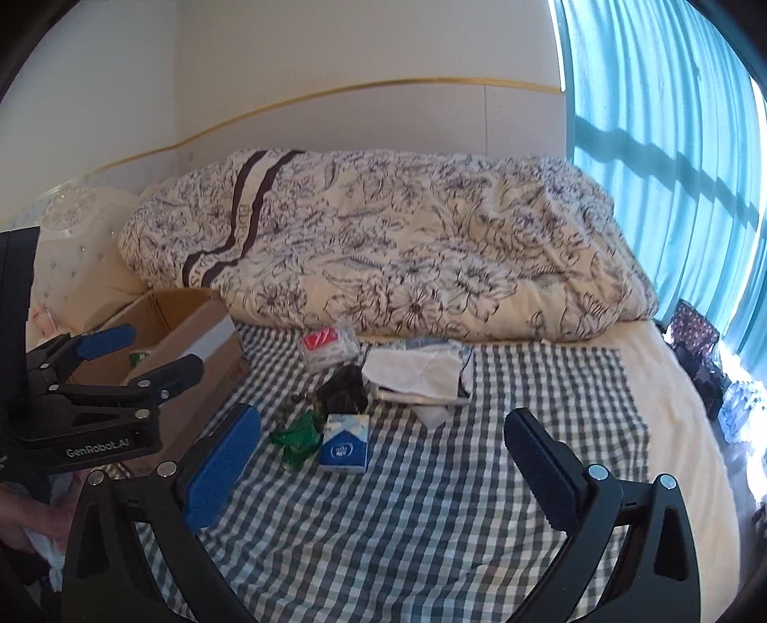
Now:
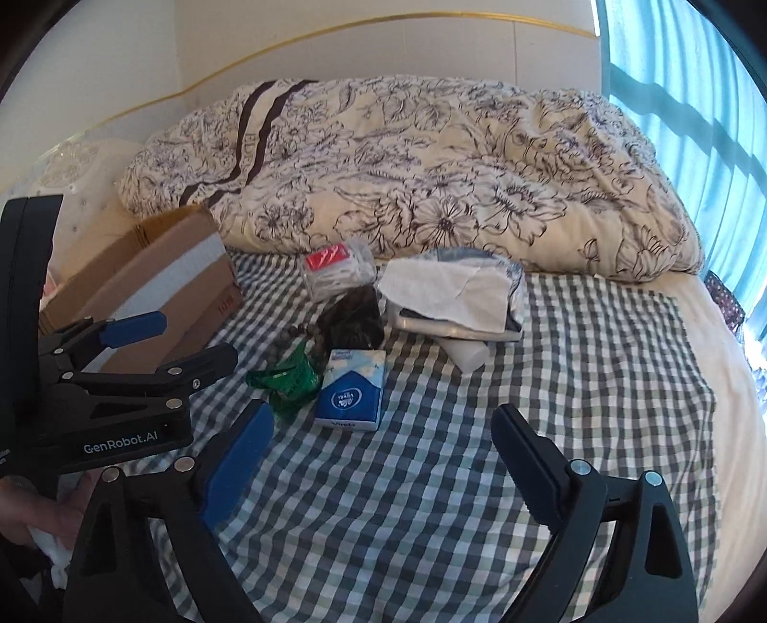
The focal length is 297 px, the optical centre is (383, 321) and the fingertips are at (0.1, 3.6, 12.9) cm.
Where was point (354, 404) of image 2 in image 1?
[348, 455]
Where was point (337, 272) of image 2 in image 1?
[328, 350]
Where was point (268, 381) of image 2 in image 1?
[284, 439]
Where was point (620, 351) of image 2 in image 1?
[559, 403]
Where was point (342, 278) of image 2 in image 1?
[332, 355]
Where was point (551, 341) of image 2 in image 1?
[498, 401]
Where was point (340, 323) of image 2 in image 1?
[333, 394]
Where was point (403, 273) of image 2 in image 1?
[380, 360]
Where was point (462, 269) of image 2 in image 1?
[424, 355]
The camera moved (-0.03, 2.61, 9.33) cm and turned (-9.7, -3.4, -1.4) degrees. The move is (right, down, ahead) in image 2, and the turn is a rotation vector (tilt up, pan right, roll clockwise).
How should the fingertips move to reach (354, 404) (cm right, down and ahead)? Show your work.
Same point in image 1: (348, 455)
Lens distortion: too large to triangulate
Depth by eye ~ 23.3 cm
Right of the camera ~ -2.3 cm
Down from the camera ~ 6.7 cm
Offset = (right, down, depth) - fingertips = (-2.3, 6.7, 23.3) - (0.1, 3.6, 12.9) = (-2.4, 3.1, 10.4) cm
Between the fingers? no
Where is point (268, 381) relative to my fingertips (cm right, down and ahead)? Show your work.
Same point in image 1: (284, 439)
Lens distortion: too large to triangulate
Depth by eye ~ 22.1 cm
Right of the camera ~ -9.2 cm
Down from the camera ~ 4.8 cm
Offset = (right, down, depth) - fingertips = (-9.2, 4.8, 22.1) - (0.1, 3.6, 12.9) = (-9.3, 1.2, 9.2) cm
Between the fingers? no
